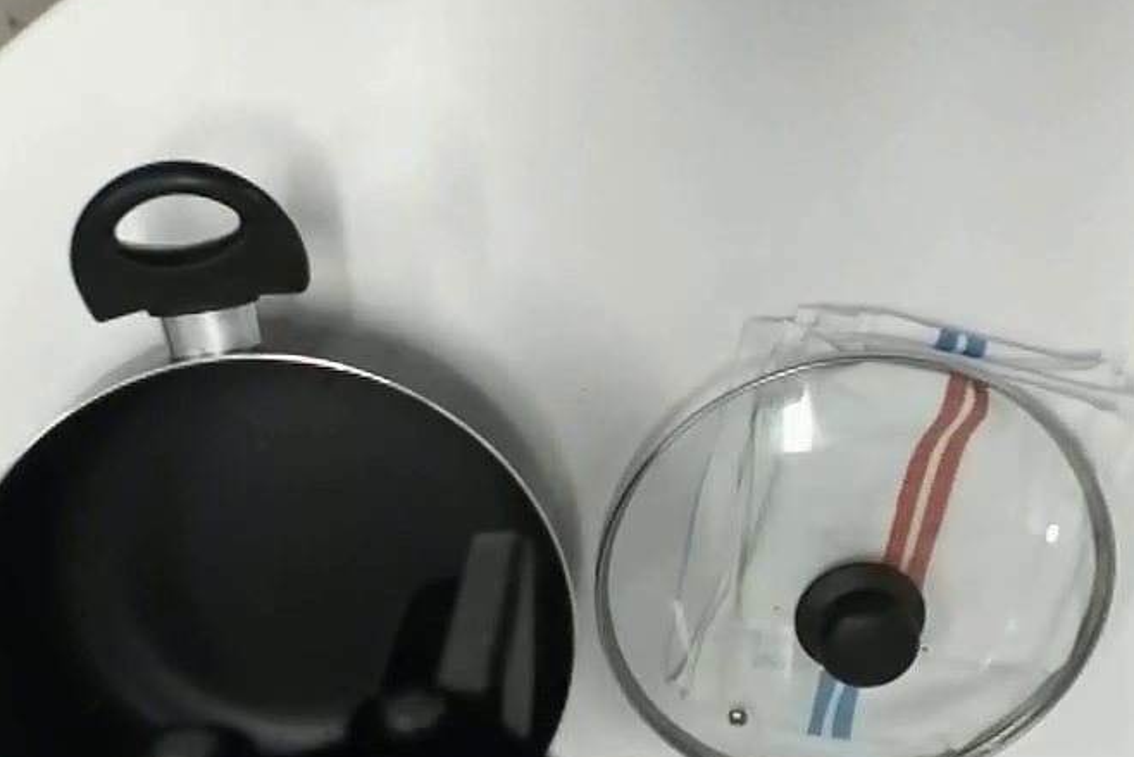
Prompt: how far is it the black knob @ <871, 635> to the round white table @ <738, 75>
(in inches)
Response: 10.2in

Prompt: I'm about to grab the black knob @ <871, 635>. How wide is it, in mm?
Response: 60mm

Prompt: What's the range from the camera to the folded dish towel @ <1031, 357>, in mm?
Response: 608mm

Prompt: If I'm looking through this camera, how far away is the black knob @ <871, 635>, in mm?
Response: 581mm

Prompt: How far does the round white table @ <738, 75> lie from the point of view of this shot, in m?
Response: 0.557m

